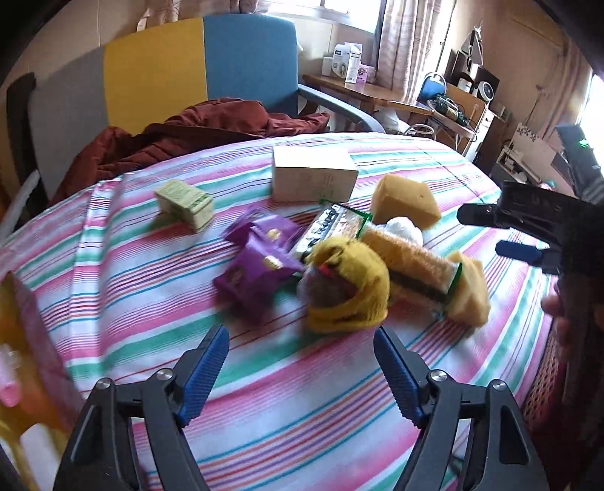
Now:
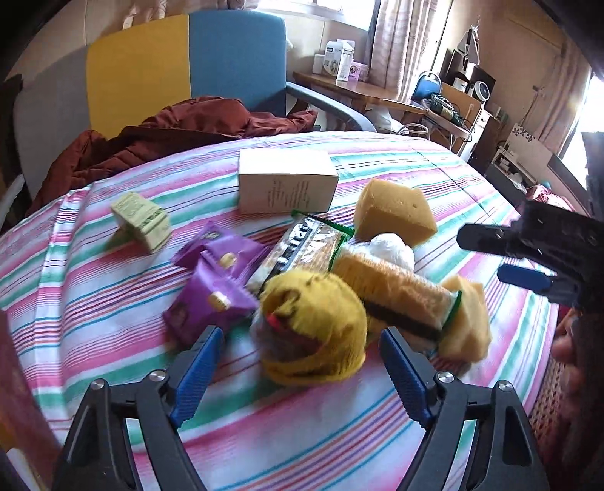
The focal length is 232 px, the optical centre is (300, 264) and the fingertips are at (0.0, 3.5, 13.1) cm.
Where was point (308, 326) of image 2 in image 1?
[349, 273]
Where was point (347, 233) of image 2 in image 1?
[367, 217]
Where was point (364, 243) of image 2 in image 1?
[381, 225]
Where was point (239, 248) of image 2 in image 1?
[281, 226]
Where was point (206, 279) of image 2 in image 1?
[258, 247]
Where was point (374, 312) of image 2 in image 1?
[392, 277]
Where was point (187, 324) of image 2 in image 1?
[243, 284]
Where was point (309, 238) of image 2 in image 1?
[337, 220]
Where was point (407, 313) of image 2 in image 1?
[418, 278]
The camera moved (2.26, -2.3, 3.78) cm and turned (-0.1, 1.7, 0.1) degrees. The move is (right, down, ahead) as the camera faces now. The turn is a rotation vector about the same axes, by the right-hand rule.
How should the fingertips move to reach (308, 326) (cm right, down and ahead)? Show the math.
Match in image 1: (349, 273)
Lens distortion: small
Without the rotation = (349, 273) rotated by (0.1, -1.7, -0.1) degrees = (342, 272)
Shift in y = 272 - 326 = -54 px
Pixels from centre = 272 - 264 = 8 px
Depth = (focal length * move down - pixels from centre * move ahead) / shift = (232 * (-2.3) - 8 * 3.78) / (-54) = (-533.6 - 30.24) / (-54) = -563.84 / (-54) = 10.4 cm
Right of the camera = (x - centre x) * depth / focal length = (308 - 300) * 10.4 / 232 = 0.4 cm
Down from the camera = (y - centre y) * depth / focal length = (326 - 264) * 10.4 / 232 = 2.8 cm
From the fingertips = (right, down, depth) - fingertips = (0.4, 2.8, 10.4) - (0.0, 3.5, 13.1) = (0.4, -0.7, -2.7) cm
Is that point where the fingertips would close? maybe
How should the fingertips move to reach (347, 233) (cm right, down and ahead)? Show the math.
Match in image 1: (367, 217)
Lens distortion: too large to triangulate
Estimated depth: about 21.5 cm
Right of the camera = (x - centre x) * depth / focal length = (347 - 300) * 21.5 / 232 = 4.4 cm
Down from the camera = (y - centre y) * depth / focal length = (233 - 264) * 21.5 / 232 = -2.9 cm
From the fingertips = (right, down, depth) - fingertips = (4.4, -2.9, 21.5) - (0.0, 3.5, 13.1) = (4.4, -6.4, 8.4) cm
Is that point where the fingertips would close? no
